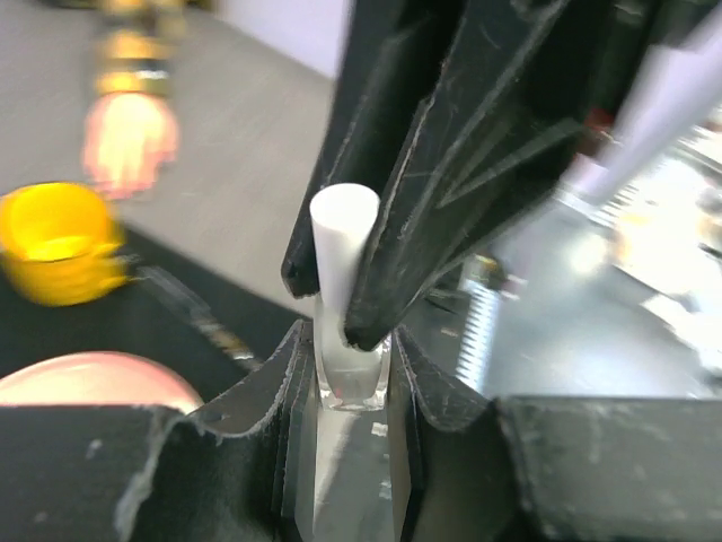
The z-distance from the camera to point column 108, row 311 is 428 mm.
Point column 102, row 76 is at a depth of 551 mm.
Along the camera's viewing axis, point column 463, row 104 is 85 mm out.
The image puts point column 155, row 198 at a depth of 520 mm.
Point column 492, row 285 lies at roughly 623 mm from the camera.
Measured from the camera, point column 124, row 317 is 430 mm away.
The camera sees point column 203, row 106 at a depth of 627 mm.
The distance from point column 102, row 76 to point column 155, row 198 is 182 mm.
